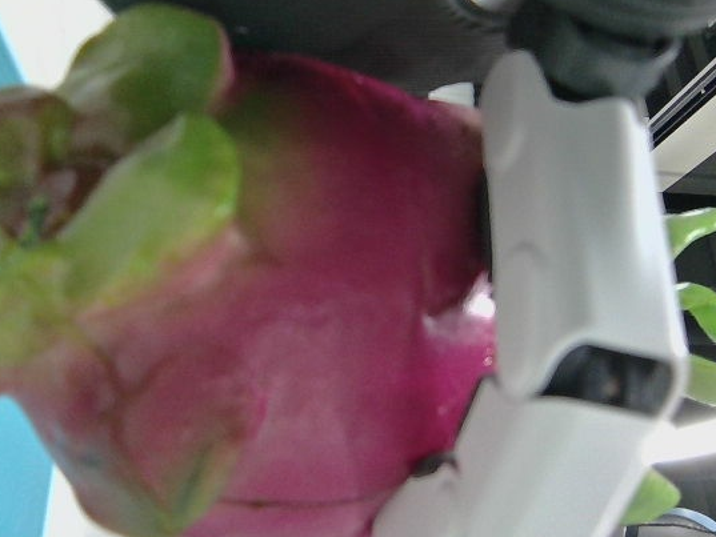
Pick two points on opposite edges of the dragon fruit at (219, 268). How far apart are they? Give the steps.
Real size ≈ 7.7 cm
Edge pixels: (126, 535), (294, 56)
Size in pixels = √((294 − 126)² + (535 − 56)²) = 508 px
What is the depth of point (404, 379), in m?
0.091
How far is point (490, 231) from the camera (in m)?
0.095
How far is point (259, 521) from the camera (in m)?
0.095
